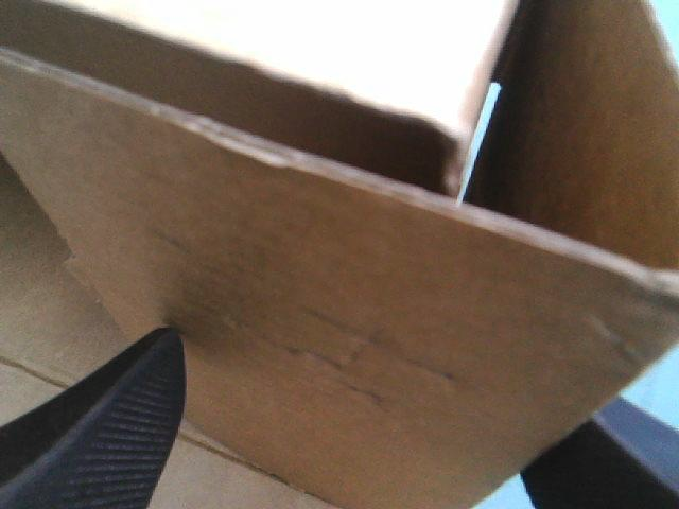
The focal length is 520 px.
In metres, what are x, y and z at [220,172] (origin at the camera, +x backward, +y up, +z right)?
(-0.068, 0.008, -0.015)

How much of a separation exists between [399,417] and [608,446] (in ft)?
0.121

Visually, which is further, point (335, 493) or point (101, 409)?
point (335, 493)

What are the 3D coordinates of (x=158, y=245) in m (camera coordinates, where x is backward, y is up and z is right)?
(-0.094, -0.003, -0.032)

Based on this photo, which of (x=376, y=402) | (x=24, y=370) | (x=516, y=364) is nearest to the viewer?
(x=516, y=364)

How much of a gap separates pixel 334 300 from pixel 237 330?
0.035 metres

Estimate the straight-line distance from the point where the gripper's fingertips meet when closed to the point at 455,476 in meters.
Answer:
0.033

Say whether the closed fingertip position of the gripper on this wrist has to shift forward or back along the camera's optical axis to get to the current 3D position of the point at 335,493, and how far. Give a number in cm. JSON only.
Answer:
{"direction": "forward", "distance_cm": 5.8}

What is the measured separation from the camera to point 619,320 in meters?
0.058

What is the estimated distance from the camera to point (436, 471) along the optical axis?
0.118 meters

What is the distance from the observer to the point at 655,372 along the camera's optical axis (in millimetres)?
234

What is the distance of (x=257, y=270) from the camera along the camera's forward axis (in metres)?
0.084

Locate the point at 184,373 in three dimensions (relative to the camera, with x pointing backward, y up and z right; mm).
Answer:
(-121, -33, -35)

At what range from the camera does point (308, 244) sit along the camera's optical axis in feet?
0.236

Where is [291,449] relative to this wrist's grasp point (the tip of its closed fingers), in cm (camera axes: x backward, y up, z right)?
(-3.8, -3.4, -1.5)

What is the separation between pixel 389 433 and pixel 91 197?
0.075m

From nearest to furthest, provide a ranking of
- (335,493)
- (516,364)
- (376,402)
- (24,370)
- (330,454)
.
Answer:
(516,364) → (376,402) → (330,454) → (335,493) → (24,370)

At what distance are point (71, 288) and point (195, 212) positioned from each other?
0.646 ft

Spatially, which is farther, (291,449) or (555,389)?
(291,449)

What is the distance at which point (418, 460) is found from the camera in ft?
0.384

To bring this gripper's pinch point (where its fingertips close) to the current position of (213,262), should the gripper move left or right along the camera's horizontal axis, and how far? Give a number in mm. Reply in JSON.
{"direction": "left", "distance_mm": 22}

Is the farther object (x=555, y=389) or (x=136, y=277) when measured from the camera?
(x=136, y=277)

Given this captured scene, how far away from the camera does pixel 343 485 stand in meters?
0.167

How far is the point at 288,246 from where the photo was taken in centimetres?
7.4

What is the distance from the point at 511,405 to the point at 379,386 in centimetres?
2.4

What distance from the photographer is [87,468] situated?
0.258ft

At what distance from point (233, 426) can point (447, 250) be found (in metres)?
0.135
